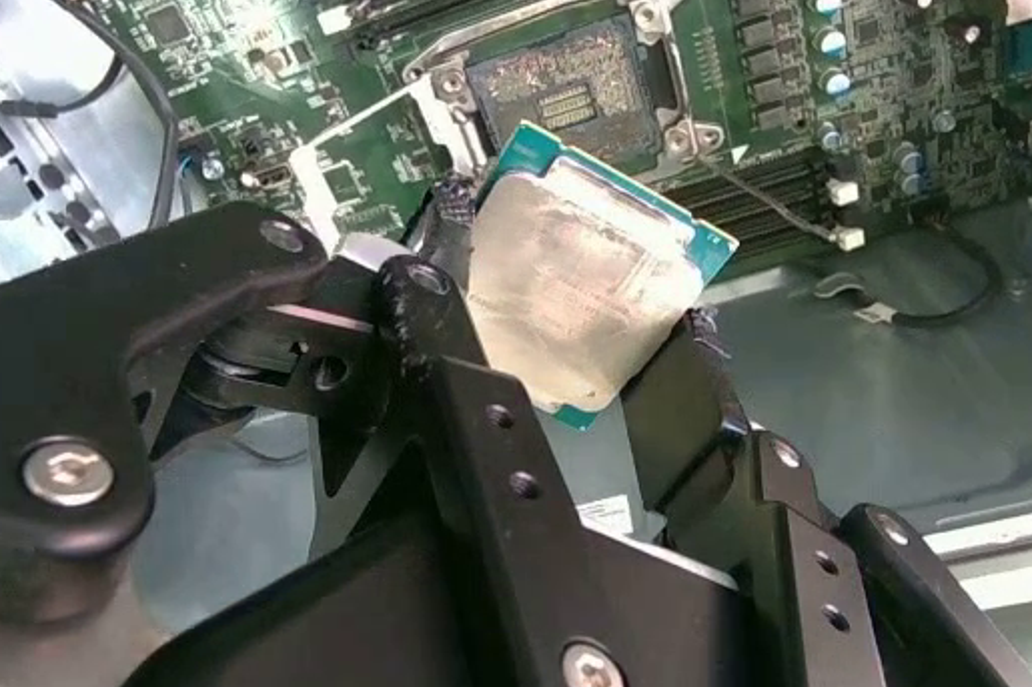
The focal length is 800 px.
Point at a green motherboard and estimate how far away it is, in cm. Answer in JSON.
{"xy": [766, 21], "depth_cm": 26.3}
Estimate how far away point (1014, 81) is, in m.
0.276
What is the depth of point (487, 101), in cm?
28.1
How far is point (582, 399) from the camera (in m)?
0.157
